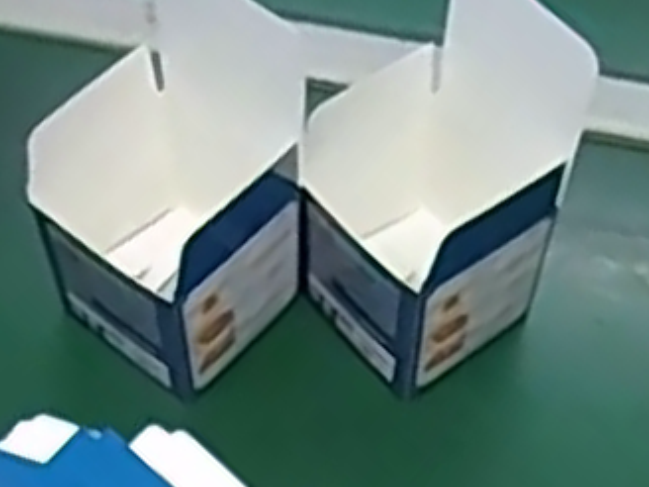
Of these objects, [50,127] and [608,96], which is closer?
[50,127]

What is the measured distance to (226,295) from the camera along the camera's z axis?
1.974 feet

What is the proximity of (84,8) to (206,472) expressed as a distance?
34.8 centimetres

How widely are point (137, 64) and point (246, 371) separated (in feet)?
0.500

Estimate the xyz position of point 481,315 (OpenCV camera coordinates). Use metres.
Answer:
(0.071, 0.033, 0.618)

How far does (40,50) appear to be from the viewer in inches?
31.41

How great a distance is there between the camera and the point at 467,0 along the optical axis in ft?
1.897

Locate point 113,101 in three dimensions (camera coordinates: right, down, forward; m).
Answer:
(-0.089, -0.060, 0.594)

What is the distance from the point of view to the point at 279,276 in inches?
24.85

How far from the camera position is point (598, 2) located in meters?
0.808

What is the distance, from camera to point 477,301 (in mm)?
606

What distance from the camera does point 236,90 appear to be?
0.625 metres

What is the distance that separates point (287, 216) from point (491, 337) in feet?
0.400

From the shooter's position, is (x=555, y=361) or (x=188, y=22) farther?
(x=555, y=361)

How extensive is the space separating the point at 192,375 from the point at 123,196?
0.088 m

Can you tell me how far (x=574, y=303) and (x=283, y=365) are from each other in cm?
14.5

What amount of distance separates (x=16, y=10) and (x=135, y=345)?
9.88 inches

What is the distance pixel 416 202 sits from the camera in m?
0.670

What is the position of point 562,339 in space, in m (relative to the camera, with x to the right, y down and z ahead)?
(0.116, 0.047, 0.661)

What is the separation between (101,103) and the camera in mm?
589
